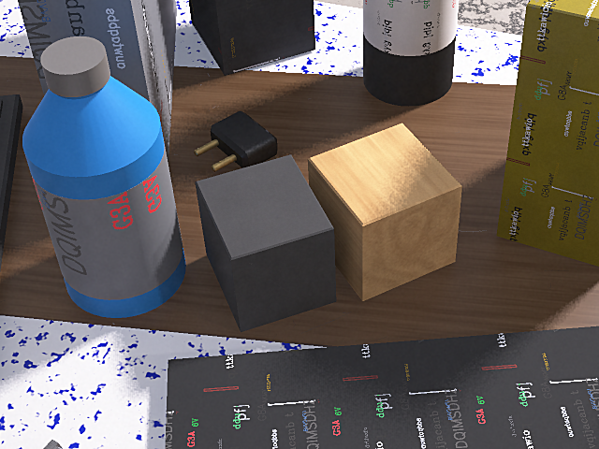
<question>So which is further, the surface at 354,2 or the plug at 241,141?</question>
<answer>Probably the surface at 354,2.</answer>
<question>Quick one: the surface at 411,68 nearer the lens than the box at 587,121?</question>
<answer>No</answer>
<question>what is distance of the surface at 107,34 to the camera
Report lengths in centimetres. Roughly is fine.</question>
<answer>Looks like 54 cm.</answer>
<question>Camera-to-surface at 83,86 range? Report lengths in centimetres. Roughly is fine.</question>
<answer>The depth is 47 cm.</answer>
